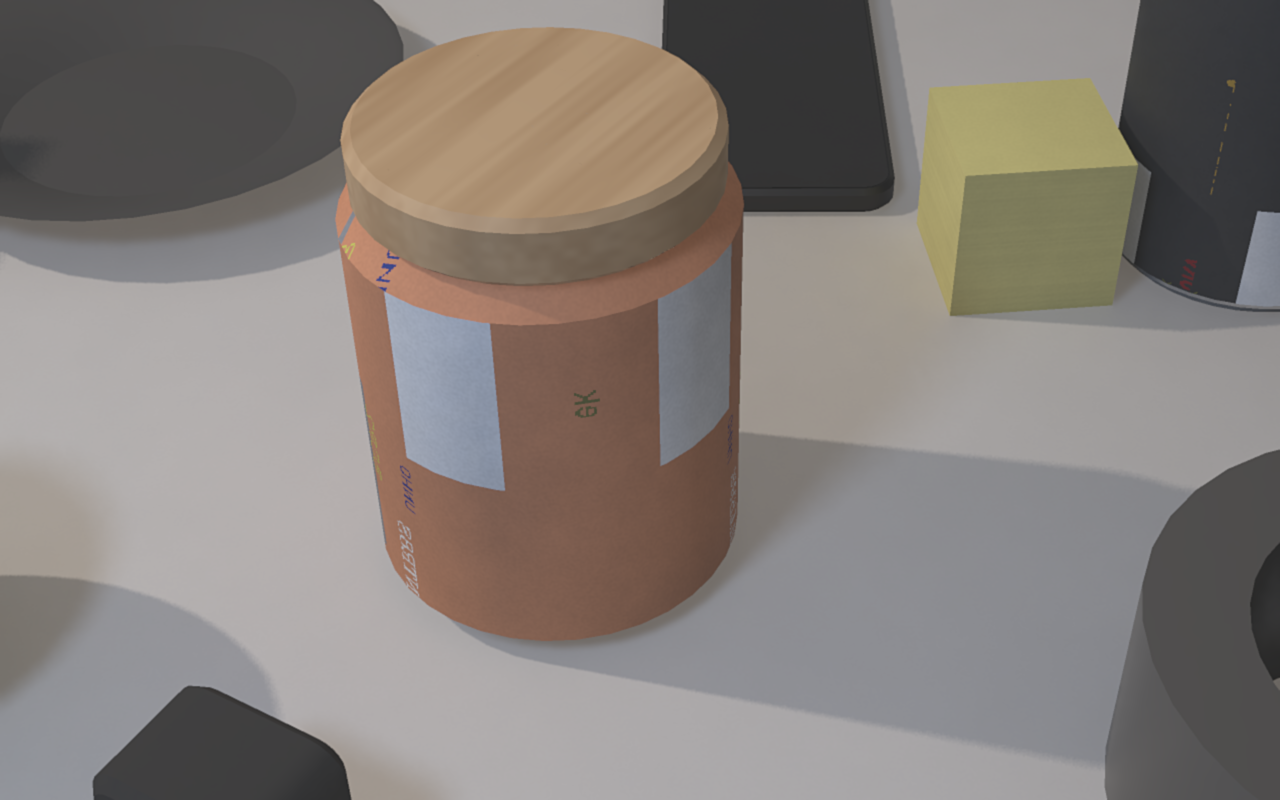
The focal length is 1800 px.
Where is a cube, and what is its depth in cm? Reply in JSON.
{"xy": [1024, 196], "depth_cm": 45.8}
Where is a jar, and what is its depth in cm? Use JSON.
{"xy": [547, 326], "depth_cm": 33.2}
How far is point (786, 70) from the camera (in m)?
0.567
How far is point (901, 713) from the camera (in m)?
0.376
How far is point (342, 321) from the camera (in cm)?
48.4
